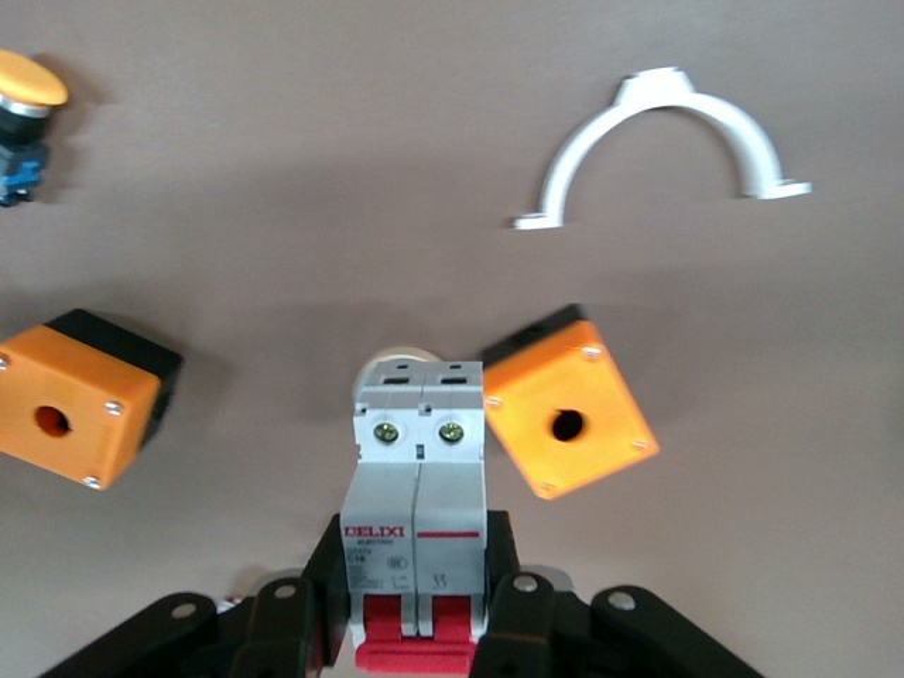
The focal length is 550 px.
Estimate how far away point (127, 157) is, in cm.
31.4
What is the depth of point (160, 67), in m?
0.294
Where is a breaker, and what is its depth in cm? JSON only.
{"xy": [415, 502], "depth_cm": 13.6}
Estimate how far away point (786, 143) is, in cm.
29.5
